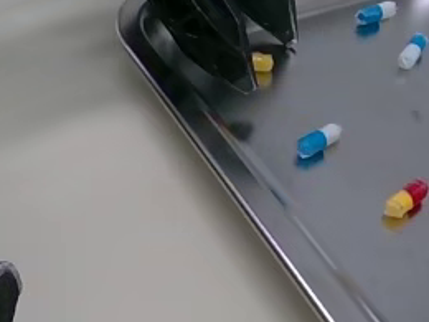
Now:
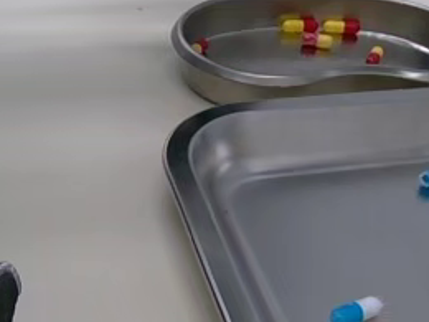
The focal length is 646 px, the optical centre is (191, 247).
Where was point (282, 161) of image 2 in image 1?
hidden
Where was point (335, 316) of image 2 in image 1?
[302, 145]
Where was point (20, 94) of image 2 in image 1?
out of view
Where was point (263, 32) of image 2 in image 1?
out of view
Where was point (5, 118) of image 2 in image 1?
out of view
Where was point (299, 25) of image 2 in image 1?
out of view
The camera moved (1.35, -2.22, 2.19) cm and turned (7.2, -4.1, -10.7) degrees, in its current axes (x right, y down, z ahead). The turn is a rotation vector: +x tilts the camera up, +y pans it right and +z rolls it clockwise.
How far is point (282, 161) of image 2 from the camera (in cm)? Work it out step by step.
Same point in image 1: hidden, so can't triangulate
Estimated depth ≈ 29.3 cm
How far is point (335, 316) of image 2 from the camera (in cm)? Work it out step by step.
Same point in image 1: (302, 145)
Lens distortion: small
With the camera's turn undone = (302, 145) rotated by (-7.2, 4.1, 10.7) degrees = (358, 252)
Parallax in y = 252 − 316 = -64 px
Pixels from centre = 252 − 247 = 5 px
Depth = (focal length × move down − pixels from centre × move ahead) / parallax = (646 × (-2.22) − 5 × 2.19) / (-64) = (-1434.12 − 10.95) / (-64) = -1445.07 / (-64) = 22.6 cm
